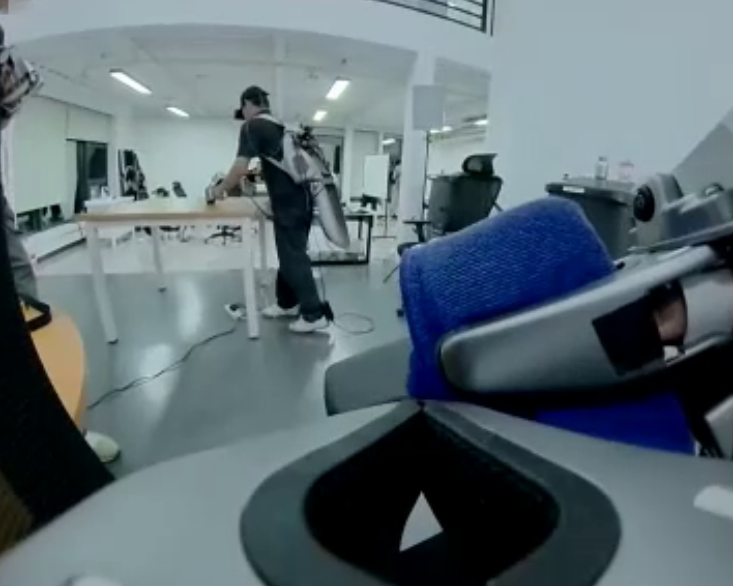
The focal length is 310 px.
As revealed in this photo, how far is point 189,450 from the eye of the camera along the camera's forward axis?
1104 millimetres

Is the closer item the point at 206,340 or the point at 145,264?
the point at 206,340

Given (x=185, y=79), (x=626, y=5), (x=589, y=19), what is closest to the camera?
(x=626, y=5)

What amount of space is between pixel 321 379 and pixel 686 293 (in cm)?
156.5

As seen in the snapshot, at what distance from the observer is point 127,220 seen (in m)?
1.432

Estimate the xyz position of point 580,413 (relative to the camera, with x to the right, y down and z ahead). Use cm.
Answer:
(7.7, 4.7, 9.7)

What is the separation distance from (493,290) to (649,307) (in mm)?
57

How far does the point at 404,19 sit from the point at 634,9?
2.202 meters

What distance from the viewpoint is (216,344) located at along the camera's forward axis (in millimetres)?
1798

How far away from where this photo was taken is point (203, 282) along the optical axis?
271.1cm

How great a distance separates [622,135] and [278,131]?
230.3 centimetres

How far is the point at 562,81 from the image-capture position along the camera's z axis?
77.87 inches

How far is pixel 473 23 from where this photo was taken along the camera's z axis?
2.807 meters

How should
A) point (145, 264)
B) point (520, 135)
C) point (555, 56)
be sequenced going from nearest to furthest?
point (555, 56), point (520, 135), point (145, 264)

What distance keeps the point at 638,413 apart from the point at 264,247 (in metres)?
2.644

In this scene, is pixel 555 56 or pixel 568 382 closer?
pixel 568 382

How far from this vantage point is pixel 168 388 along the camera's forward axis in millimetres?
1414

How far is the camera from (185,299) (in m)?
2.365

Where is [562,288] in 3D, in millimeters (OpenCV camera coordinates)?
(76, 0, 107)

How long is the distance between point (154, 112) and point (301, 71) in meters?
3.348

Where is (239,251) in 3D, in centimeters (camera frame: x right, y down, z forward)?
(-185.9, -57.2, 445.4)

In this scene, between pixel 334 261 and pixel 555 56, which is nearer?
pixel 555 56

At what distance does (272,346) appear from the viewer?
5.933 ft
